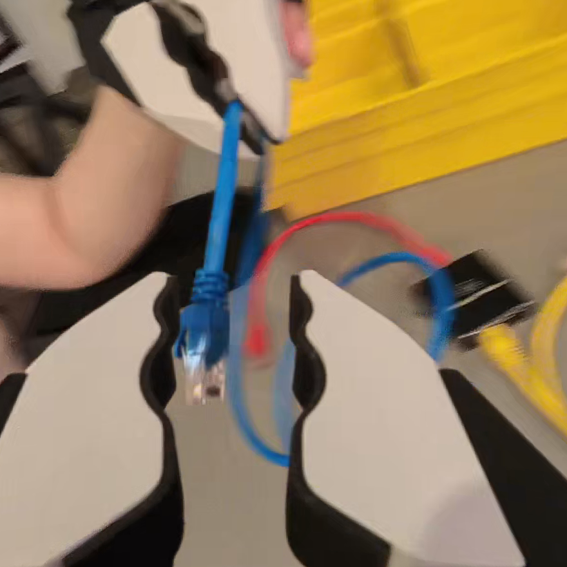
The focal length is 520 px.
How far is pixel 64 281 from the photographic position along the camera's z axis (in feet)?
1.539

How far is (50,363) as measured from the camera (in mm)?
92

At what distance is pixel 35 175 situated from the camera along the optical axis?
1.002 meters

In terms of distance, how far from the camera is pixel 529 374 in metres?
0.343

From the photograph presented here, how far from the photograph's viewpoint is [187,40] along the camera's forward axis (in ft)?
0.716

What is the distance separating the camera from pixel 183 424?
1.306 feet

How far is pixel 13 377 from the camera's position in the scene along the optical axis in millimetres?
89
